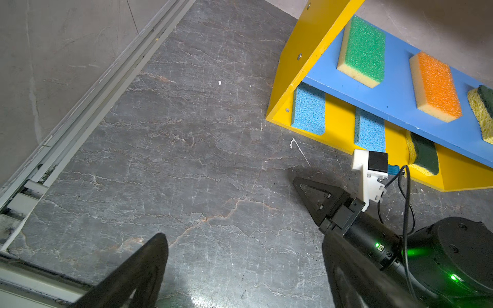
Input: Forward gap along the gripper's pointing direction between gripper tips and the light blue sponge near (x=309, y=99)?
a: 67.4 cm
b: 33.7 cm
Output: b
Input: How far is the orange sponge near (x=437, y=99) from my fingertips?
a: 39.5 cm
b: 24.1 cm
Output: a
Input: sideways offset the light blue sponge near (x=309, y=99) vs gripper
a: 15.0 cm right
b: 15.0 cm left
Output: a
Input: Euclidean distance, fingertips → the green sponge near (x=362, y=57)?
a: 31.7 cm
b: 20.1 cm
Output: a
